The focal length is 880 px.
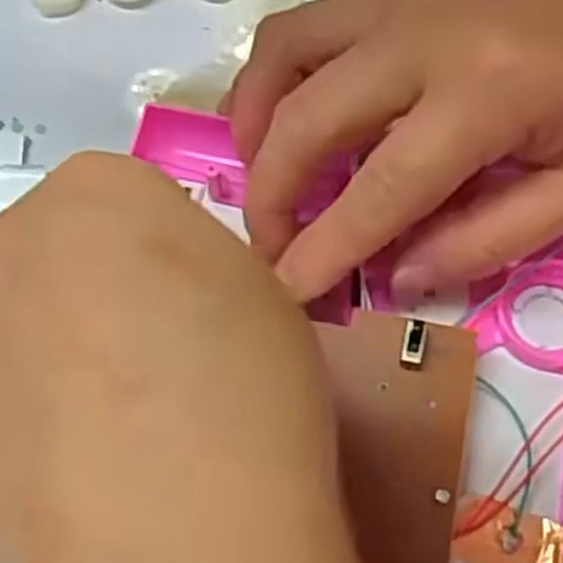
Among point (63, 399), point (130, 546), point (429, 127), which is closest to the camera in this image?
point (130, 546)

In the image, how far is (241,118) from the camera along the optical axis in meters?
0.247

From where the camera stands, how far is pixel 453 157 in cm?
21.6

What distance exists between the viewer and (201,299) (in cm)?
15.6

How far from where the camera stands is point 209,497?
0.132m

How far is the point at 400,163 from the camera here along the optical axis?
0.220 m

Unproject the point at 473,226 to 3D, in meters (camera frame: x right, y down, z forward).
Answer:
(0.051, -0.015, 0.236)

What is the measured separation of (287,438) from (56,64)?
231 millimetres

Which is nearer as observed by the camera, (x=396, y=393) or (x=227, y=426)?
(x=227, y=426)

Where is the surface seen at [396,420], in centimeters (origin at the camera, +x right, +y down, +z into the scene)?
(3.1, 3.7, 24.2)

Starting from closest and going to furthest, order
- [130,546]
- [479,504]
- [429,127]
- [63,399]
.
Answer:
[130,546] → [63,399] → [429,127] → [479,504]

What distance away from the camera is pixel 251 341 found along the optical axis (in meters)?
0.154

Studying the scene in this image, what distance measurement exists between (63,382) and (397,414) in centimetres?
11.6

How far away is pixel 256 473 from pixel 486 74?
0.118 meters

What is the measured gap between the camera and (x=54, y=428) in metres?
0.147

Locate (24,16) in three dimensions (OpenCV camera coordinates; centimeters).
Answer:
(-10.2, -10.5, 33.5)

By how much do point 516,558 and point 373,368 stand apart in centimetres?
6.0

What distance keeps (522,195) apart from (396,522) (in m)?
0.091

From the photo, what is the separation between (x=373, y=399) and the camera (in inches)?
9.60

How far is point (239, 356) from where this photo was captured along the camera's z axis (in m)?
0.150

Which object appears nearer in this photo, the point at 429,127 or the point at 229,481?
the point at 229,481

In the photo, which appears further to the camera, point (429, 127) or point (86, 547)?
point (429, 127)

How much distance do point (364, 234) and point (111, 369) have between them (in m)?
0.100
